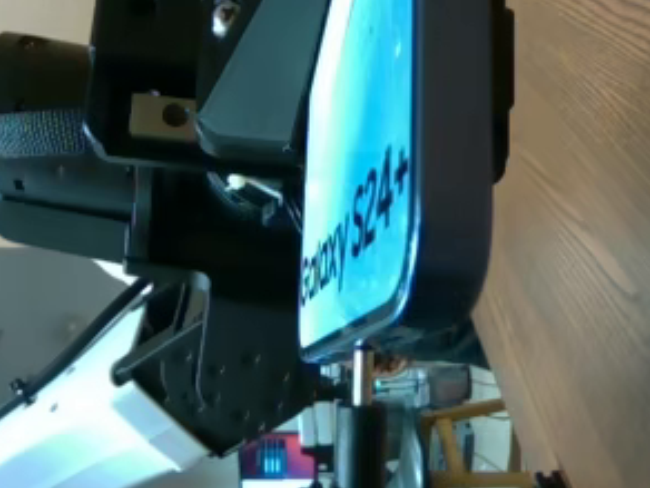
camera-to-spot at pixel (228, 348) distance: 28.5 cm
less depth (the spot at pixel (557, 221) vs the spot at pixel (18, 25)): The spot at pixel (557, 221)
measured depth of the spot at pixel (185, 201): 26.4 cm
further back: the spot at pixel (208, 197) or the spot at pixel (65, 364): The spot at pixel (65, 364)
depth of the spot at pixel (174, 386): 30.0 cm
